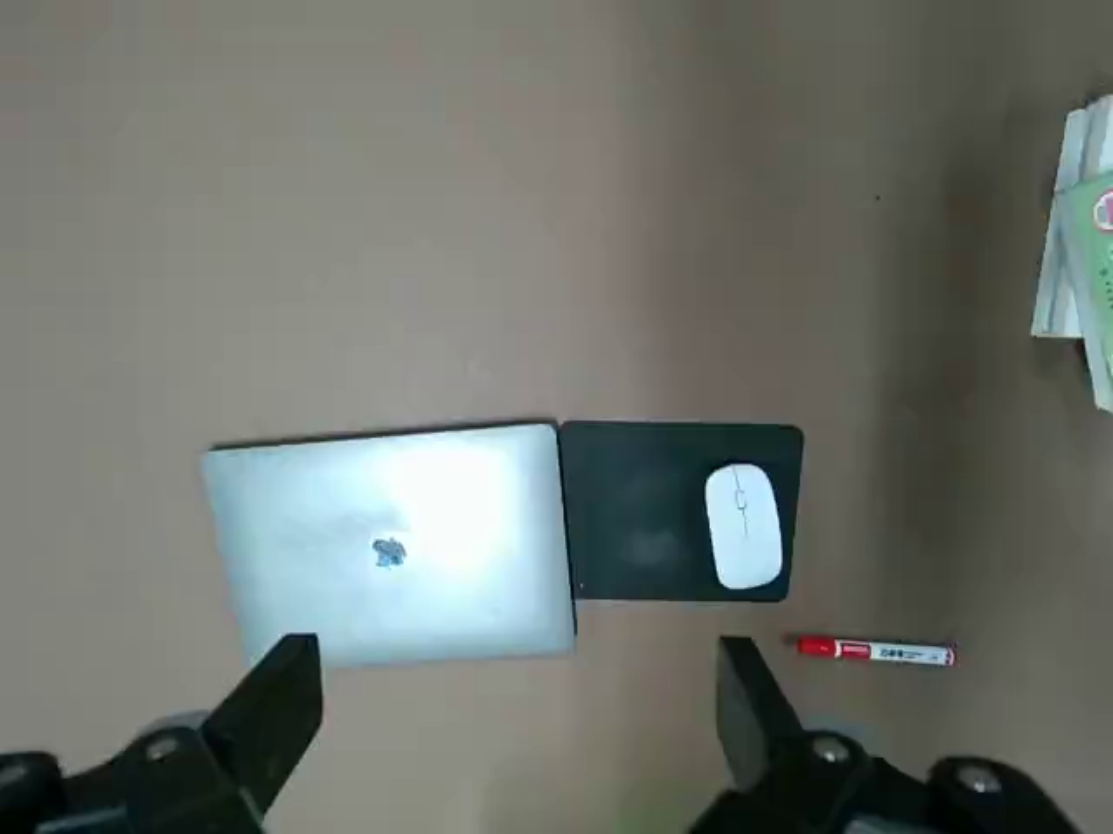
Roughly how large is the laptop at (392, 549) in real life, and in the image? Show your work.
Actual size ≈ 30.4 cm
Opposite edges: (225, 563), (563, 536)
Size in the image = √((563 − 225)² + (563 − 536)²) = 339 px
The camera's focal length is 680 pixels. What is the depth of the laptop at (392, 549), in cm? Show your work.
Distance from the camera = focal length × actual size ÷ size in the image = 680 × 30.4 ÷ 339 = 61.0 cm
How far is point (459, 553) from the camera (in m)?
0.59
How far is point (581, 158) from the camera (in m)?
0.53
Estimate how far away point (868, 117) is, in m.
0.52
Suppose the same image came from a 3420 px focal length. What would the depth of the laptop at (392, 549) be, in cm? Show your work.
Distance from the camera = focal length × actual size ÷ size in the image = 3420 × 30.4 ÷ 339 = 306.7 cm
